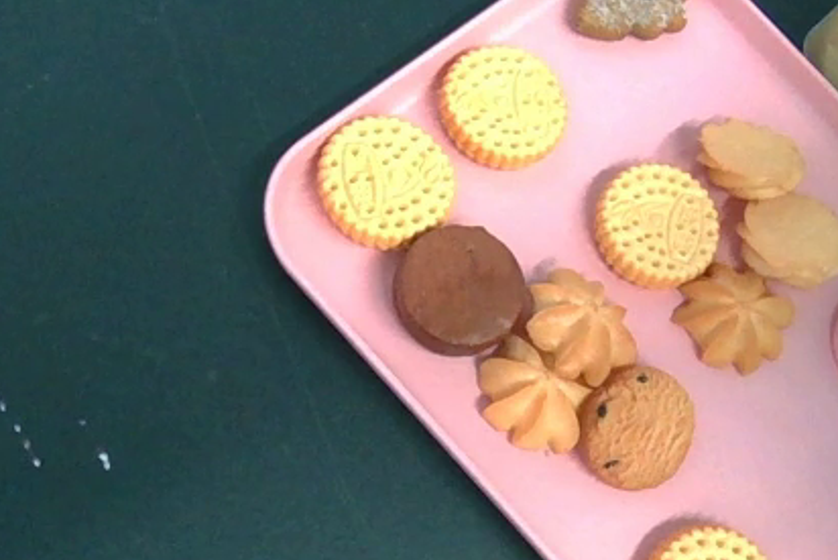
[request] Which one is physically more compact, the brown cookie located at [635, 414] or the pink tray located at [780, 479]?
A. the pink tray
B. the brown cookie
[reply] B.
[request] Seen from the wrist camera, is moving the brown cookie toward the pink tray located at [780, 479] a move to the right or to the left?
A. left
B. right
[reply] B.
